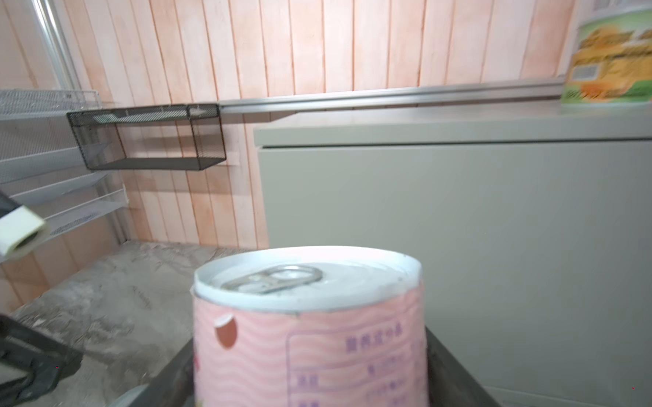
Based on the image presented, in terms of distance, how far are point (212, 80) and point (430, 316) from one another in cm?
66.2

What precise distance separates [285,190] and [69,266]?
80.4cm

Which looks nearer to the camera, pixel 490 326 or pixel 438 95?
pixel 490 326

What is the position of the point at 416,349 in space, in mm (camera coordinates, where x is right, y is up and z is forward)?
(23, -35, 67)

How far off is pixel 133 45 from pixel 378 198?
0.74m

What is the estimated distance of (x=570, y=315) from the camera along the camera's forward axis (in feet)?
0.98

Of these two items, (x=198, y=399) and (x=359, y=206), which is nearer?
(x=198, y=399)

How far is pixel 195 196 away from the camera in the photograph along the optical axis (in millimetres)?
726

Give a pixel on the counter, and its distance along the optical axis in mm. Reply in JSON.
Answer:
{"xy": [470, 227], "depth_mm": 278}

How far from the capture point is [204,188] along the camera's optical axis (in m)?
0.71

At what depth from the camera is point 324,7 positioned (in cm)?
51.7

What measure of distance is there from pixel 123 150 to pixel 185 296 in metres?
0.49

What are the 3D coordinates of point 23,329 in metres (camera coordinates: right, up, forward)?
(-0.268, -0.105, 0.202)

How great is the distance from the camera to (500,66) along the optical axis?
50.5 centimetres

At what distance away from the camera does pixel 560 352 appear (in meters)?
0.32

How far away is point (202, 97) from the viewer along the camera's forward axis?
61.8cm

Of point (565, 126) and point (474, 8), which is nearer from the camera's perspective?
point (565, 126)

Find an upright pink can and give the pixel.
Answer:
(309, 323)

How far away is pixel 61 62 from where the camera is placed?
0.59 metres
